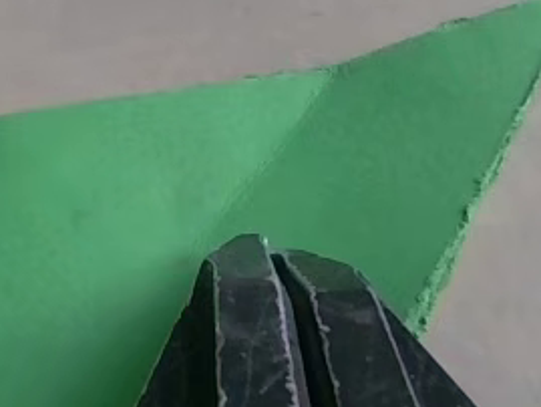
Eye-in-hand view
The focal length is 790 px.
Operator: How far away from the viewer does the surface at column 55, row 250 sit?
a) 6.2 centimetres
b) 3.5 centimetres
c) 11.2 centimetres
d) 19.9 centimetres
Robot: c
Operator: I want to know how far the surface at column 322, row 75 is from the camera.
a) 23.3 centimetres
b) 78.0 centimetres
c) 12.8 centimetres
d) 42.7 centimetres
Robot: c
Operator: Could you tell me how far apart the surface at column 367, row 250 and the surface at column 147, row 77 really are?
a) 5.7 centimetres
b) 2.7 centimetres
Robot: a
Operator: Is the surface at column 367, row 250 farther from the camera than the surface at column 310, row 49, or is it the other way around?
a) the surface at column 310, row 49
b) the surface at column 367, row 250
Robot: a
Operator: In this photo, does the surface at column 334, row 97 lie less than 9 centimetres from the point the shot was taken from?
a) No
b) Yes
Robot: a
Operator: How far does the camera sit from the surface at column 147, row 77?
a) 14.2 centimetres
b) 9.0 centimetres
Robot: a
